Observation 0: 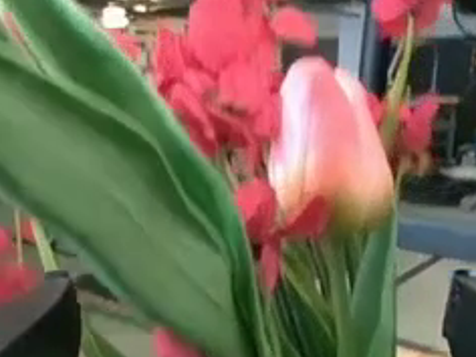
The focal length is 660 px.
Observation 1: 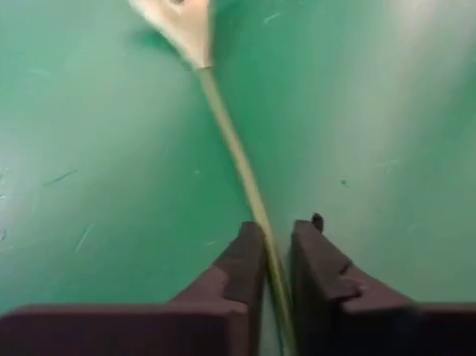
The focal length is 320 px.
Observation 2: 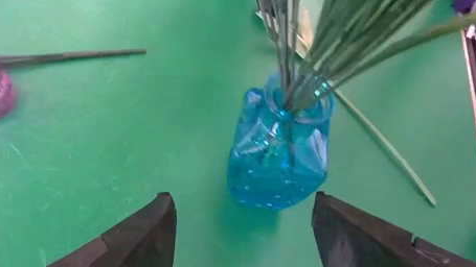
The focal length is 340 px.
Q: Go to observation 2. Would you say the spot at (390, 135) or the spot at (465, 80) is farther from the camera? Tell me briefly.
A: The spot at (465, 80).
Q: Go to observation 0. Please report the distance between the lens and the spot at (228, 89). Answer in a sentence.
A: It's 17.2 cm away.
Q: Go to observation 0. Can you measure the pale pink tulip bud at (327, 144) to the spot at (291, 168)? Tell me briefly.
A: roughly 1.0 cm
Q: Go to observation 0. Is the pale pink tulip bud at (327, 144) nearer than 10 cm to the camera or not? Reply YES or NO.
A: NO.
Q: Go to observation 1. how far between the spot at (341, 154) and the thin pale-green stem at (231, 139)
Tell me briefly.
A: approx 4.3 cm
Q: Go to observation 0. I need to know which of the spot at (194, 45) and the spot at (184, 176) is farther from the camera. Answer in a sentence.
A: My answer is the spot at (194, 45).
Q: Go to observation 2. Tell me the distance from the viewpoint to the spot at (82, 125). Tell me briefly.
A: Roughly 32.6 cm from the viewpoint.
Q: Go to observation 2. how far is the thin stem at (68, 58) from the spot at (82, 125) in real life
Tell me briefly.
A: 9.8 cm
